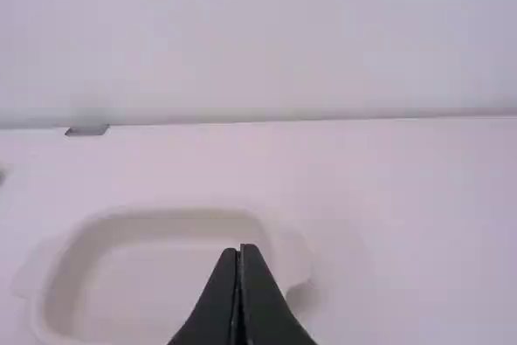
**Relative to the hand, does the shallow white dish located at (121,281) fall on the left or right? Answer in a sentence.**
The side of the gripper that the shallow white dish located at (121,281) is on is the left.

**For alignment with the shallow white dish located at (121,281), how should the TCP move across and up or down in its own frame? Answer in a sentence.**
The sideways and vertical offset from the gripper's axis to the shallow white dish located at (121,281) is 4.3 inches to the left and 7.1 inches down.

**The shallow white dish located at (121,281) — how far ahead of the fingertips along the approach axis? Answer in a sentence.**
The along-axis distance from the fingertips to the shallow white dish located at (121,281) works out to 6.0 inches.

